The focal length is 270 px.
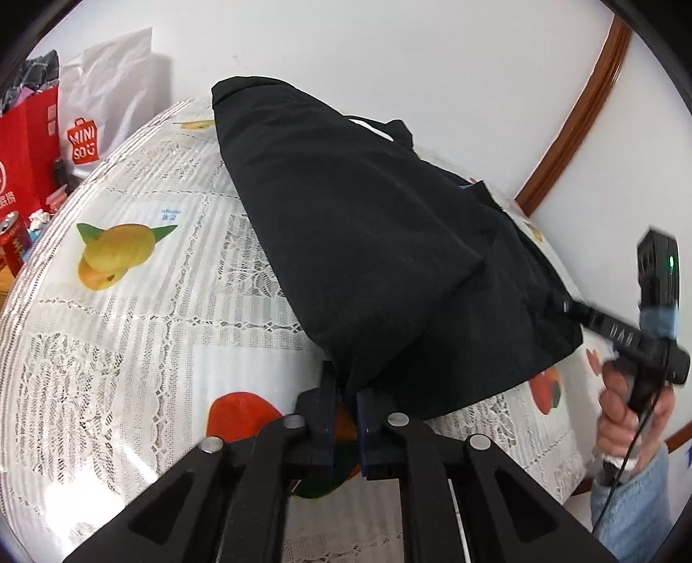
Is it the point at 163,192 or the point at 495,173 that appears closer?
the point at 163,192

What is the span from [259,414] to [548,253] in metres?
0.601

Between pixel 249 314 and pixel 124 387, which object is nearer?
pixel 124 387

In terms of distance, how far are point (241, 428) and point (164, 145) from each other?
0.995 ft

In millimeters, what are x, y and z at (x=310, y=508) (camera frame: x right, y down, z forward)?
(-15, 94, 92)

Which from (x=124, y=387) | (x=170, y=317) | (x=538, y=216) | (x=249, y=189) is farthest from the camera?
(x=538, y=216)

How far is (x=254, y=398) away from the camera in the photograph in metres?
0.114

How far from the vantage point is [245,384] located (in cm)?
11.6

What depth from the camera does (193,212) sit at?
0.570 ft

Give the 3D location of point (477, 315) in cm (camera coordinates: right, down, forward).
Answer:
(9.7, 1.3, 17.6)

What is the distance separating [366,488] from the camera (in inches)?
4.20

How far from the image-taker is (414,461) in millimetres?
59

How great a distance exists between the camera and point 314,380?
0.431ft

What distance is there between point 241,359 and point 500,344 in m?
0.176

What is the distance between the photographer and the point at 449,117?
490 mm

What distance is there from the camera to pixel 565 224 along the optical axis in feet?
1.863

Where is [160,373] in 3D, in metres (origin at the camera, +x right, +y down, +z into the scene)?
(-0.088, 0.036, 0.103)

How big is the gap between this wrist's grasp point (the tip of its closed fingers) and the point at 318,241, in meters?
0.065

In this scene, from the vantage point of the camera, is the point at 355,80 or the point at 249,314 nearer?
the point at 249,314

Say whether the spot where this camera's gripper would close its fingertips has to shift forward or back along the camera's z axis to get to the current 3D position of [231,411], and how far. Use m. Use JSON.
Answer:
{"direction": "back", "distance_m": 0.025}

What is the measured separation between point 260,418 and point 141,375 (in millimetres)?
63

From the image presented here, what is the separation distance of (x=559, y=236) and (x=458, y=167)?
15.22 inches

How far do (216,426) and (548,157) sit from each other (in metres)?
0.896

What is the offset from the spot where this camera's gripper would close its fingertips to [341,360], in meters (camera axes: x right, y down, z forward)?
(0.000, -0.008, -0.017)

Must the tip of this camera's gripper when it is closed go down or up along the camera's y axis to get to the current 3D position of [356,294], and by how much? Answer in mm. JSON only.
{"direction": "up", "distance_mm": 36}

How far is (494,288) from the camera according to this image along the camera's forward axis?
198 mm

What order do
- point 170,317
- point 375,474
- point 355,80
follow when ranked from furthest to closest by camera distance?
point 355,80 > point 170,317 > point 375,474
